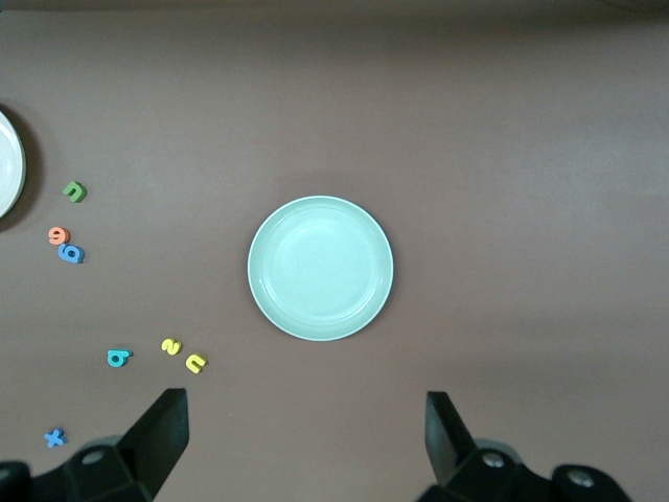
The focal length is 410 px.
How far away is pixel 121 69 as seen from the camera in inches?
22.66

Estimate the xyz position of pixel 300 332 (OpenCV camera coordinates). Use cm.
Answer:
(-5.1, 11.1, 56.7)

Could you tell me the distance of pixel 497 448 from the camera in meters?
0.57

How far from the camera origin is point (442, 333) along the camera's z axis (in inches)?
22.62

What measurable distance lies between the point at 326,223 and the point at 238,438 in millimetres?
346

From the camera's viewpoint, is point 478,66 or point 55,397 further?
point 55,397

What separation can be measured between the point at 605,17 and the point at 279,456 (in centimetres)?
76.5

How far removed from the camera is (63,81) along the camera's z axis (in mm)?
581

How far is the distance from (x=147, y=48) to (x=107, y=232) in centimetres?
27.1

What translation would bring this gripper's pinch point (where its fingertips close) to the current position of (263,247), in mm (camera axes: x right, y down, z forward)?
(-91, -67, 402)

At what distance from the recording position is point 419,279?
1.876 ft

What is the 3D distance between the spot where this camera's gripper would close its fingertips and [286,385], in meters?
0.45

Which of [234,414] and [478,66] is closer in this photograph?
[478,66]

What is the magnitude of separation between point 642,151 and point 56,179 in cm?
83.0

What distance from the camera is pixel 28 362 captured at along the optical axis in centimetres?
60.9

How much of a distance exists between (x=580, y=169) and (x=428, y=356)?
1.094ft

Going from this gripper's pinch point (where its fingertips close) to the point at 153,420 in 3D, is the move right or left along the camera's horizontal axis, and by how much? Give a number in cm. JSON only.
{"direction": "left", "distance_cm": 4.6}

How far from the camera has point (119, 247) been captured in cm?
59.1

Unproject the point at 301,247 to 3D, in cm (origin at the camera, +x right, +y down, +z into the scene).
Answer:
(-5.0, -0.8, 57.2)

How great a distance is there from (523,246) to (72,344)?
67.6cm

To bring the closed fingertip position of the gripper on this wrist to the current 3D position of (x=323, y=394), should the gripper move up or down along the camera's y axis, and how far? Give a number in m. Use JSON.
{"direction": "down", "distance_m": 0.147}

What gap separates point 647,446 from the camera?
569 mm

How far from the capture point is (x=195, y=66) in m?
0.57

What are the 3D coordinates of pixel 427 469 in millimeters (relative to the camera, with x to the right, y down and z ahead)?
(131, 316, 587)
